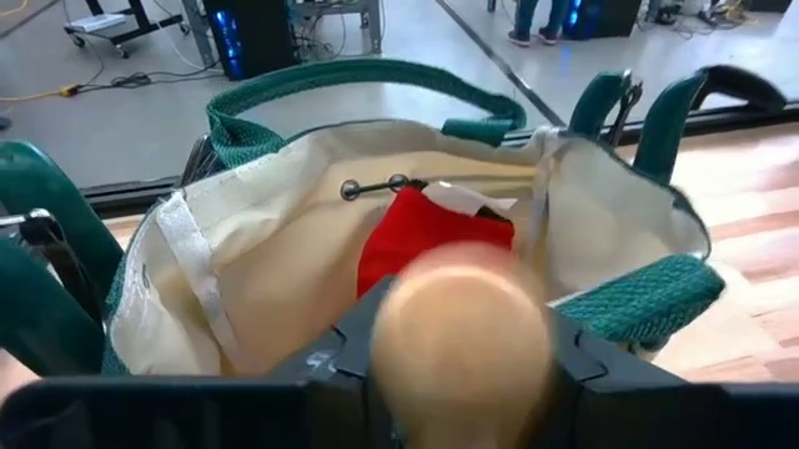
Advance the TCP 22 millimetres along its approach direction: would it remain short of the bag at pixel (234, 287)?
yes
how far r the fingers from the handle at pixel (242, 139)
I need it in mm. A rough figure will do. Spell it out.
one hundred thirteen millimetres
Looking down from my wrist, is the bag at pixel (234, 287) off to my left?
yes
